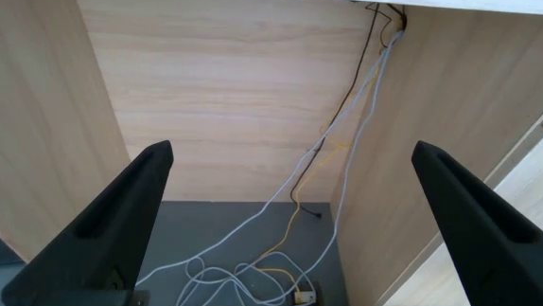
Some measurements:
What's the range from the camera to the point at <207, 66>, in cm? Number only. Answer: 81.8
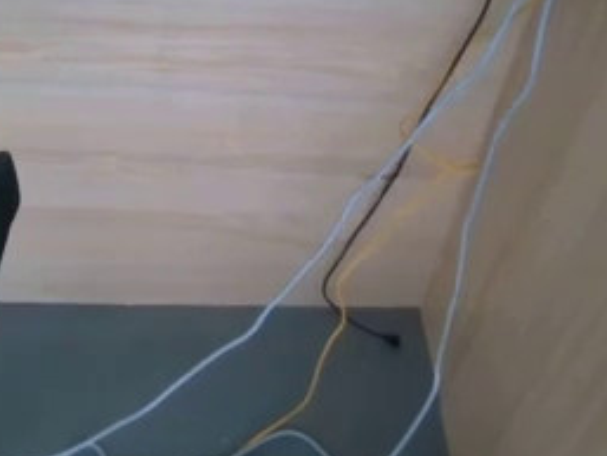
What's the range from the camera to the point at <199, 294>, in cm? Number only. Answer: 115.8
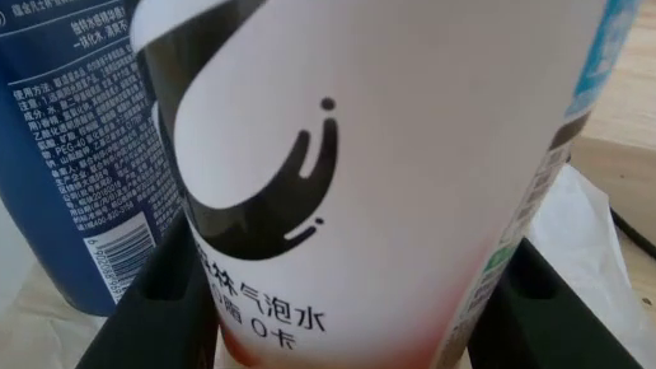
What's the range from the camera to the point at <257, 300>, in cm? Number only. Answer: 6.9
